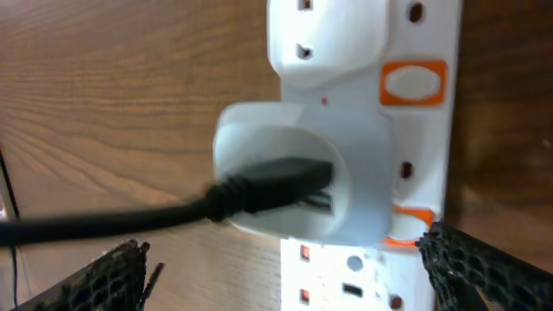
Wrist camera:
required lateral move for the white plug at (367, 181): Right
gripper-frame offset to the orange switch at (413, 82): 5.0 centimeters to the right, 5.3 centimeters up, 2.9 centimeters forward
